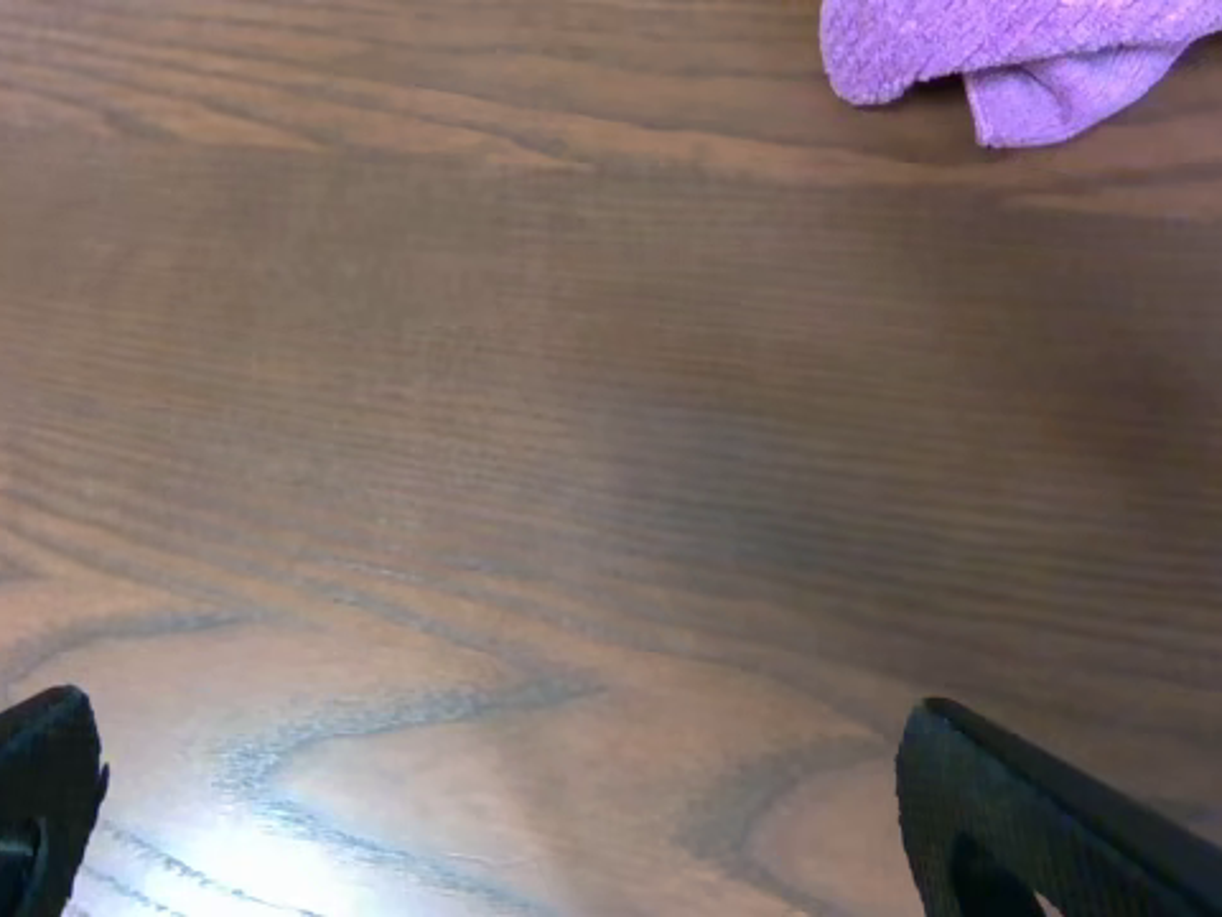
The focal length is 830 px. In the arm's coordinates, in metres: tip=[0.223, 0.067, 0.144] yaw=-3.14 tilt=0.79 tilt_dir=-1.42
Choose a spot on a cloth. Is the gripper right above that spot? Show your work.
Cloth: at (1060, 59)
Spot straight below the gripper: (570, 757)
Gap right in the picture ≈ 0.163 m
Gap up in the picture ≈ 0.210 m
Picture right, in the arm's axes = (cos(yaw), sin(yaw)) = (cos(-3.14), sin(-3.14)) = (-1.000, -0.002)
Picture up, in the arm's axes = (-sin(yaw), cos(yaw)) = (0.002, -1.000)
Move = gap right · picture right + gap up · picture up = 0.163 · (-1.000, -0.002) + 0.210 · (0.002, -1.000) = (-0.163, -0.210) m
New position = tip + move = (0.223, 0.067) + (-0.163, -0.210) = (0.060, -0.143) m
Distance to move = √((-0.163)² + (-0.210)²) = 0.266 m
Lined up (within 0.02 m)? 0.266 ≥ 0.02, so no
